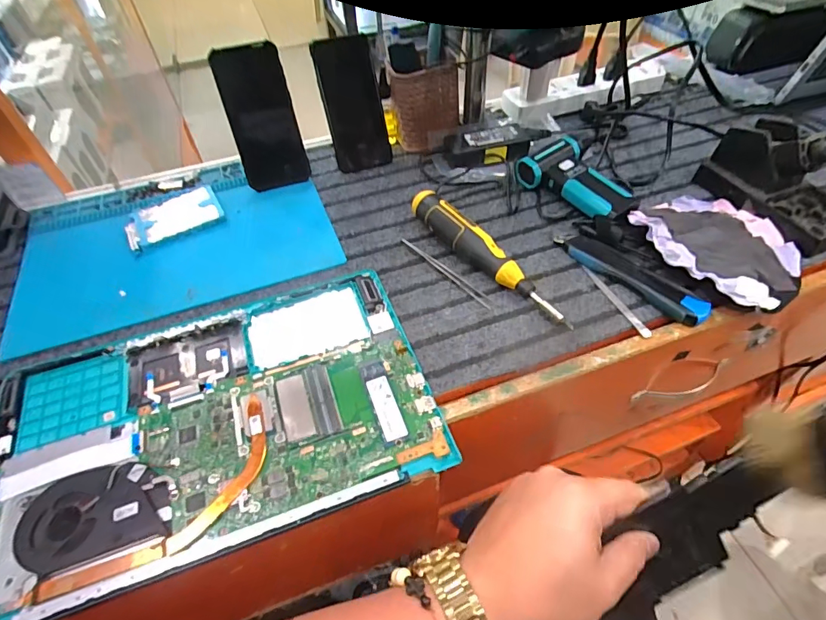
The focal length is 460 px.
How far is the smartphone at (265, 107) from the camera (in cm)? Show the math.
Edge pixels: (240, 45), (282, 187)
Real size parallel to the image plane ≈ 18.4 cm
Apparent size = sqrt((282 - 240)^2 + (187 - 45)^2) = 148 px
Distance from the camera = focal length * real size / apparent size = 460 * 18.4 / 148 = 57.2 cm
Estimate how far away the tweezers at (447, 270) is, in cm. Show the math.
Edge pixels: (403, 238), (494, 308)
Real size parallel to the image plane ≈ 12.3 cm
Apparent size = sqrt((494 - 403)^2 + (308 - 238)^2) = 115 px
Distance from the camera = focal length * real size / apparent size = 460 * 12.3 / 115 = 49.2 cm
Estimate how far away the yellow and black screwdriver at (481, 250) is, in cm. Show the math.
Edge pixels: (412, 198), (570, 325)
Real size parallel to the image plane ≈ 21.2 cm
Apparent size = sqrt((570 - 412)^2 + (325 - 198)^2) = 203 px
Distance from the camera = focal length * real size / apparent size = 460 * 21.2 / 203 = 48.0 cm
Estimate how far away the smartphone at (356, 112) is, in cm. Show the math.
Edge pixels: (336, 38), (368, 169)
Real size parallel to the image plane ≈ 17.6 cm
Apparent size = sqrt((368 - 336)^2 + (169 - 38)^2) = 135 px
Distance from the camera = focal length * real size / apparent size = 460 * 17.6 / 135 = 60.0 cm
